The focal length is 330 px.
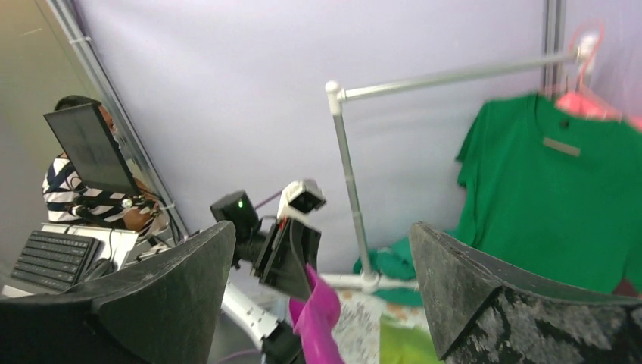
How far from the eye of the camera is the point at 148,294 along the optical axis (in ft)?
0.243

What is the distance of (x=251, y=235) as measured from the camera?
50.9cm

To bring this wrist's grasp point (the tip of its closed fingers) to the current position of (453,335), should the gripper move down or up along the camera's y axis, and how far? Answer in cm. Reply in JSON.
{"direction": "down", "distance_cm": 2.6}

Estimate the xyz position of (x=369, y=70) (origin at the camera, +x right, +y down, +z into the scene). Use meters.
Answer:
(0.106, -0.272, 0.769)

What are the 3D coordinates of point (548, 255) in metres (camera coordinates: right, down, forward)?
(0.481, 0.149, 0.695)

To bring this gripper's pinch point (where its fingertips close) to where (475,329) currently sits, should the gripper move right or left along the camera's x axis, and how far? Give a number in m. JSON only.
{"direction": "right", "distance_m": 0.039}

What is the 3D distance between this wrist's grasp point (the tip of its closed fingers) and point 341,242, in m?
0.847

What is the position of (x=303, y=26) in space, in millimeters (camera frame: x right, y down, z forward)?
(-45, -354, 725)

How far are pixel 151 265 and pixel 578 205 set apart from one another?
0.757m

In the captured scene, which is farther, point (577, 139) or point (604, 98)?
point (604, 98)

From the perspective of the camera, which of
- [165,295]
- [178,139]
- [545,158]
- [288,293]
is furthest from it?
[178,139]

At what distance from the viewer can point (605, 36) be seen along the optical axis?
0.651m

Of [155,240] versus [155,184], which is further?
[155,240]

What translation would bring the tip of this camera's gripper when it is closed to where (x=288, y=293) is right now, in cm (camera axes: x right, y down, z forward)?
(-4.4, 11.7, 26.4)

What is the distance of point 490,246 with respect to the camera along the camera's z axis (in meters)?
0.800

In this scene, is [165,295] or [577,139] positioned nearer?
[165,295]

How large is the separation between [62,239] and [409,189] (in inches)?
35.08

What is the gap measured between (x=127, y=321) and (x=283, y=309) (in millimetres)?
949

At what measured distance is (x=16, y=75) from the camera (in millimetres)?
2026

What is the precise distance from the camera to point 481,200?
0.822m

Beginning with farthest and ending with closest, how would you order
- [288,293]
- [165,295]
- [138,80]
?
[138,80] → [288,293] → [165,295]

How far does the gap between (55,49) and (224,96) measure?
1989mm

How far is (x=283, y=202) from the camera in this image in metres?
0.483

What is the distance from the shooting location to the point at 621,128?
54.7 centimetres

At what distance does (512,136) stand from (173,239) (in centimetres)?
91.6

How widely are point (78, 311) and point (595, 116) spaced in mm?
767

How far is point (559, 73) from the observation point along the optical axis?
0.767 metres
